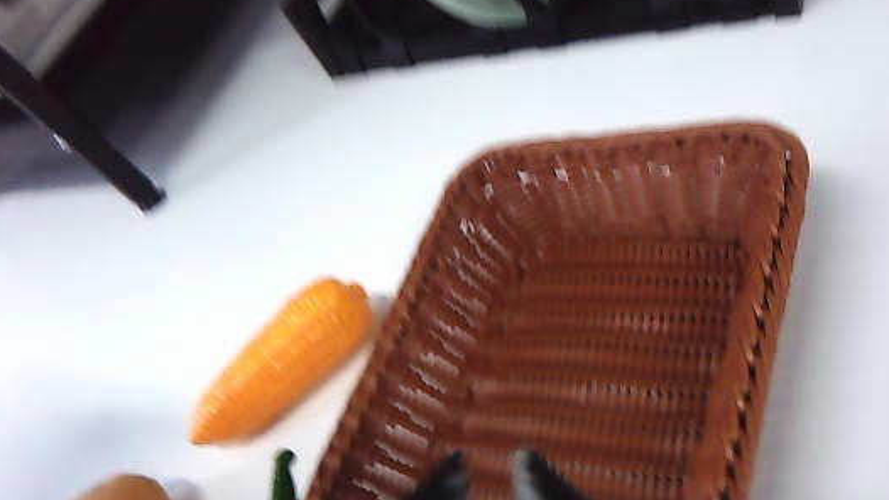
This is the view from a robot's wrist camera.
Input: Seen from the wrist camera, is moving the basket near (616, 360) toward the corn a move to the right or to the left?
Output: left
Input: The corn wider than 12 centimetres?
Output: no
